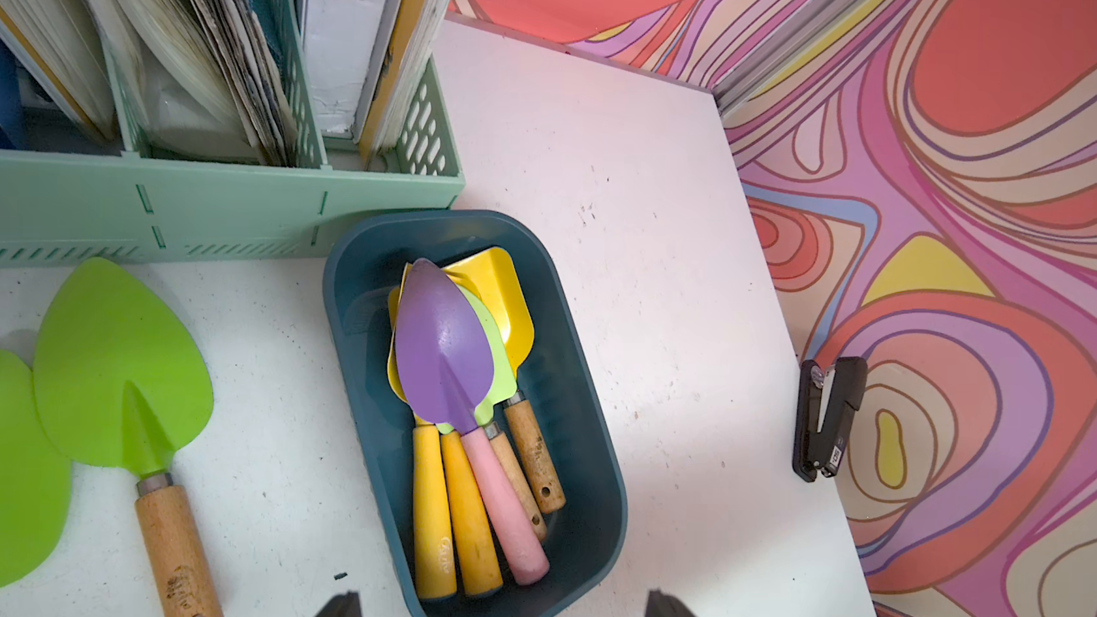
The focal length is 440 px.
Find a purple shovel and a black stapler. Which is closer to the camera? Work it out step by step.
Purple shovel: at (444, 358), depth ≈ 28.4 cm
Black stapler: at (822, 421), depth ≈ 53.3 cm
Comparison: 28.4 < 53.3
Closer to the camera: purple shovel
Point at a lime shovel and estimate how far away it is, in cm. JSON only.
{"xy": [122, 383], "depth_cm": 23.2}
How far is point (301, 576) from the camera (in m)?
0.26
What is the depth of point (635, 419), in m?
0.42
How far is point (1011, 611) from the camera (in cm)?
48.6
